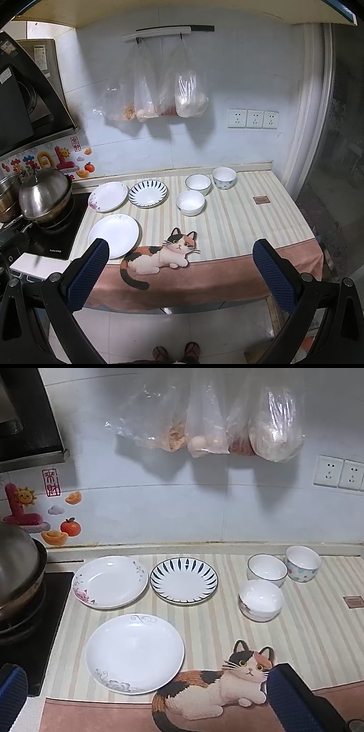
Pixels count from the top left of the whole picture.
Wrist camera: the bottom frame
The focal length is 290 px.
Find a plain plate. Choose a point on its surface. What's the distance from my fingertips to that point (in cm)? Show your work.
Where the fingertips would meet: at (145, 655), depth ~ 13.1 cm
Plain plate: at (134, 652), depth ~ 60.3 cm
Forward = object depth - fingertip depth = 60.3 - 13.1 = 47.2 cm
Right of the fingertips ~ -2.4 cm
Down from the fingertips ~ 11.9 cm
Straight-line distance = sqrt(forward**2 + right**2 + down**2) = sqrt(47.2**2 + (-2.4)**2 + 11.9**2) = 48.7 cm
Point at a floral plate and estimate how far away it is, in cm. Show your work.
Pixel: (110, 581)
Edges: (73, 583), (148, 583)
Size in the image = 148 - 73 = 75 px
Physical size ~ 20.6 cm
Depth = focal length * physical size / size in the image = 290 * 20.6 / 75 = 79.7 cm
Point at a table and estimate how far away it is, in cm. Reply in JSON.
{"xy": [324, 638], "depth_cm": 59.8}
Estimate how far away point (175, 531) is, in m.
0.821
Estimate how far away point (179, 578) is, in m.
0.788
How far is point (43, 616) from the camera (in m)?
0.698
